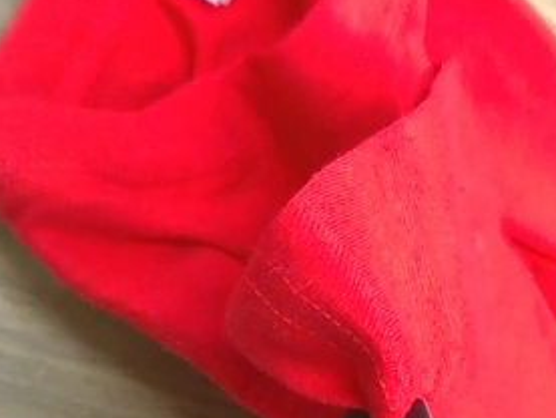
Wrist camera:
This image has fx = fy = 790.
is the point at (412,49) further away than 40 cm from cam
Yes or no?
No.

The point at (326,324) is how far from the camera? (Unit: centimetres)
14.3

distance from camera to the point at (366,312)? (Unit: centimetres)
14.0

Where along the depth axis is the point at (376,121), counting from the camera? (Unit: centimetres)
21.1

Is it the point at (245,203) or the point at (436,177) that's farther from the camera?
point at (245,203)

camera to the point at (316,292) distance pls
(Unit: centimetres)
14.1

